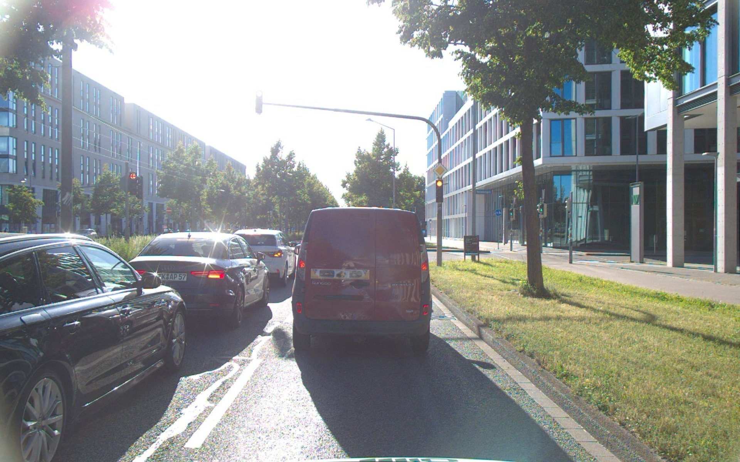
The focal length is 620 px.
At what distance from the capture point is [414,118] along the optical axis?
77.5 feet

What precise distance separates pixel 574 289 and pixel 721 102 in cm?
1450

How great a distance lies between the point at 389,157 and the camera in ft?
224

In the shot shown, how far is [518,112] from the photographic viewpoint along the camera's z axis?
529 inches

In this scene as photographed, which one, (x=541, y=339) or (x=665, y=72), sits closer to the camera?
(x=541, y=339)

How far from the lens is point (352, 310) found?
7439 mm

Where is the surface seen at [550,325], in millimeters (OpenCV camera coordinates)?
(2592, 1388, 9241)

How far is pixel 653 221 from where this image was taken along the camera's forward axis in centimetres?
5257

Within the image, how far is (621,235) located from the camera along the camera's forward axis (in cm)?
5296

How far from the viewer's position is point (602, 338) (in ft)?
26.8

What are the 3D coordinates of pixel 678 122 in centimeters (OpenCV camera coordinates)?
(1408, -465, 2899)

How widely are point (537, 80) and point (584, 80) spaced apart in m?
1.05

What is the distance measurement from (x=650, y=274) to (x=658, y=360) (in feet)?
59.9

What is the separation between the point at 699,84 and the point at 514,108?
17889 mm

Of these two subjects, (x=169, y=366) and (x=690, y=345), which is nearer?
(x=169, y=366)

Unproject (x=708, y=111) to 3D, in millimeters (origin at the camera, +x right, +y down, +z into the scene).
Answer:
(15109, -5028, 28315)

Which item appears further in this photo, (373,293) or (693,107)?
(693,107)

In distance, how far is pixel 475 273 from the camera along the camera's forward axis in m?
19.4

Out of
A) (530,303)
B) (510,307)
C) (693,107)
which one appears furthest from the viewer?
(693,107)

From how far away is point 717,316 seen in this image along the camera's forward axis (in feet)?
35.6

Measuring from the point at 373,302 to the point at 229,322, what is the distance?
299 centimetres

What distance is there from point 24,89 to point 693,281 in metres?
20.1

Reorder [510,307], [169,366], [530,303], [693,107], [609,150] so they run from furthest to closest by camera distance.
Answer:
1. [609,150]
2. [693,107]
3. [530,303]
4. [510,307]
5. [169,366]
